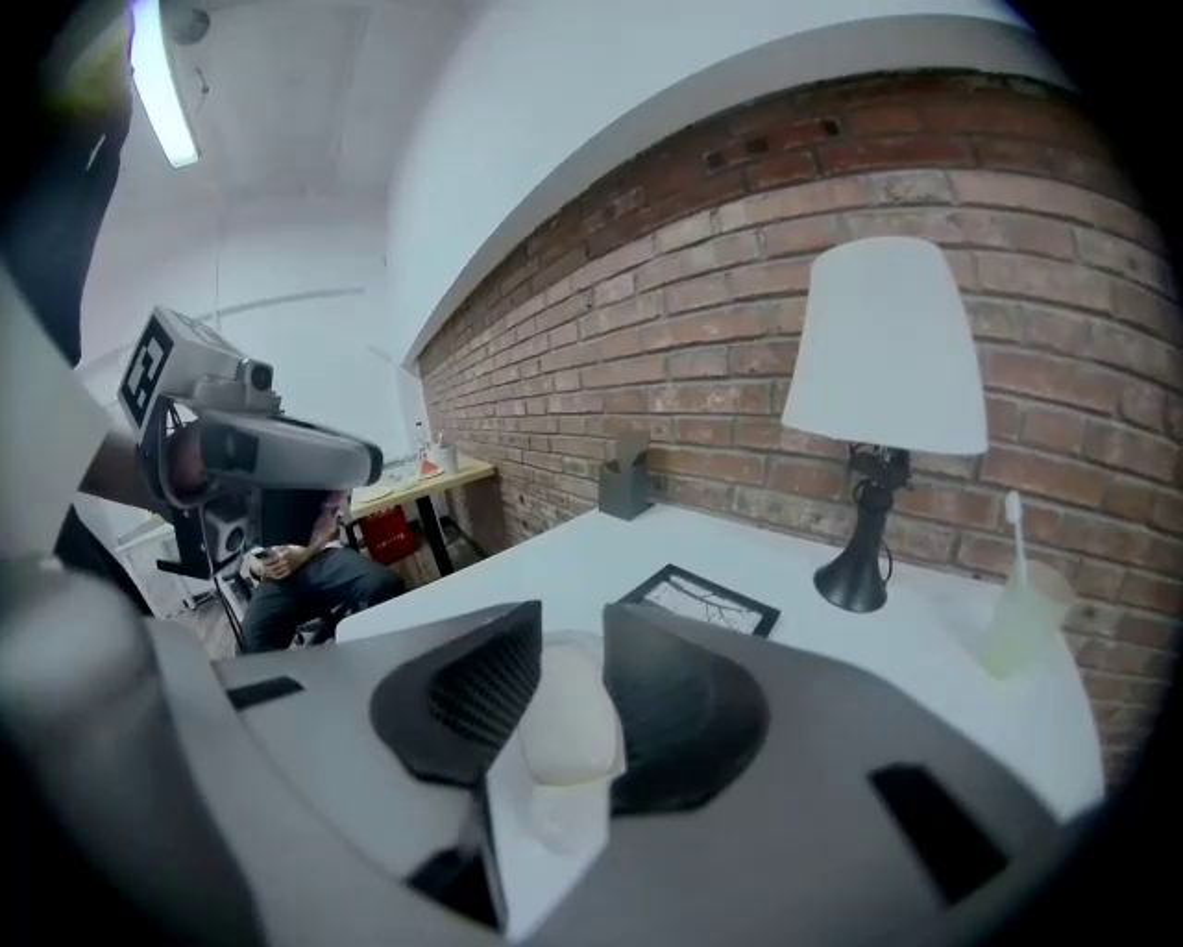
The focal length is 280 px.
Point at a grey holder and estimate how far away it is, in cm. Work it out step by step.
Pixel: (627, 485)
Endpoints: (599, 474), (651, 477)
Size in pixels = √((651 − 599)² + (477 − 474)²) = 52 px
Physical size ≈ 10.0 cm
Depth = focal length × physical size ÷ size in pixels = 280 × 10.0 ÷ 52 = 53.8 cm
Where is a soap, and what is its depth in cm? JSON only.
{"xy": [570, 725], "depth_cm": 18.1}
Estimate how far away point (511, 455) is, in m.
1.06
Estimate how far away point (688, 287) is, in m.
0.41
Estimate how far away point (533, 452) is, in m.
0.93
